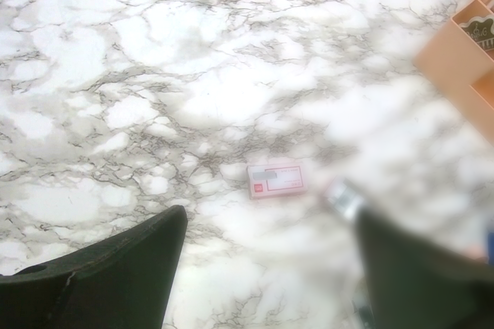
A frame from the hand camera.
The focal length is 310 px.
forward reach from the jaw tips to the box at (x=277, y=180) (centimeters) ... 14.2
